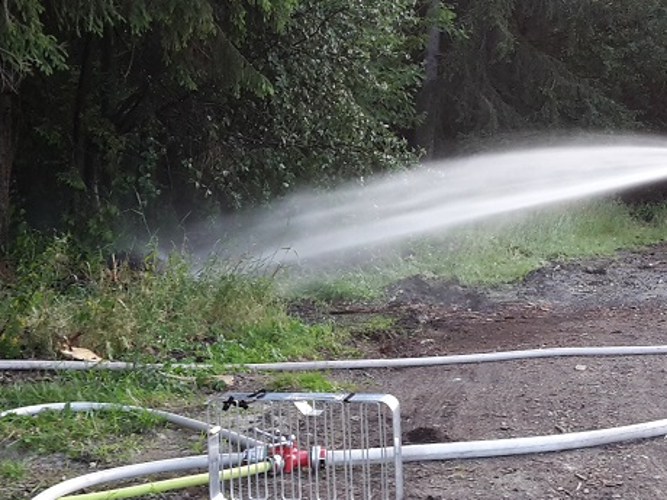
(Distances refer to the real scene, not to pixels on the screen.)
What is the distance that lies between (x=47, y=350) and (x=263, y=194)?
16.4 ft

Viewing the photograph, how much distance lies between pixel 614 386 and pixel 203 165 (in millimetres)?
5900

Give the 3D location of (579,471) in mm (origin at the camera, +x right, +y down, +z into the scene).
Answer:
(979, 884, 4387)

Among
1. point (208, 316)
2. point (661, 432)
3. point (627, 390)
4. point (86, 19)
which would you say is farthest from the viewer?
point (86, 19)

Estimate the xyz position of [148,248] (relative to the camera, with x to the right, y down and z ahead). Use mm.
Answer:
(-1502, -15, 9328)

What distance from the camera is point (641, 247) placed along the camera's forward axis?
47.5 feet

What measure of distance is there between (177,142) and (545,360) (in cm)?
547

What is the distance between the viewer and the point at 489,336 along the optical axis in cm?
766

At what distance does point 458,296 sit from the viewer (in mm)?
9586

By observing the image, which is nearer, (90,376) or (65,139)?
(90,376)

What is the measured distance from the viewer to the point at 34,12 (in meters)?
7.57

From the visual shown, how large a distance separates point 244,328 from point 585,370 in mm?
2220

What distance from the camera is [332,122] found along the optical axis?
11008 millimetres

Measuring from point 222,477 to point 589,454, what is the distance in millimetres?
1518

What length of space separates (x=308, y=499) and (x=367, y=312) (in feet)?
14.5

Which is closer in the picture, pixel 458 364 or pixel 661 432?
pixel 661 432

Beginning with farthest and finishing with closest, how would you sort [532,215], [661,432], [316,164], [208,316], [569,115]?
[569,115] > [532,215] > [316,164] > [208,316] > [661,432]

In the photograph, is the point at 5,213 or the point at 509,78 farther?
the point at 509,78

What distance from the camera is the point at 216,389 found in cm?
592

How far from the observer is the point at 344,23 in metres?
10.8

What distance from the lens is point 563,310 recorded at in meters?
8.93

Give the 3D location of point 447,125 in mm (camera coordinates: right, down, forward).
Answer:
(1964, -2149, 19037)

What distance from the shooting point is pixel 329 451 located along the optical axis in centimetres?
417
